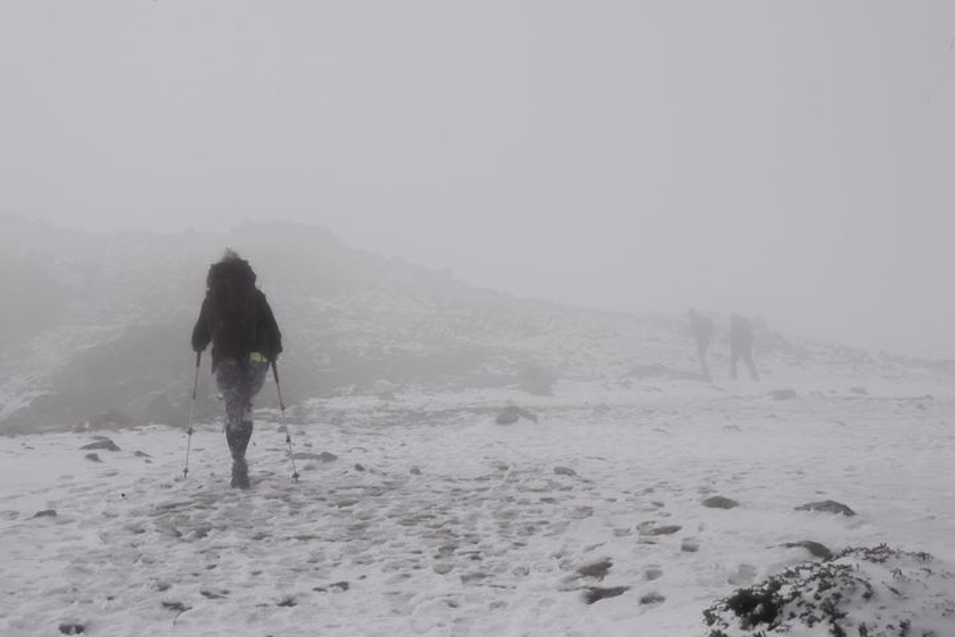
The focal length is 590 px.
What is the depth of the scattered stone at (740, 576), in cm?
476.4
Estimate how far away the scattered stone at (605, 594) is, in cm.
467.2
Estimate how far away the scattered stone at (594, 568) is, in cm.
520.5
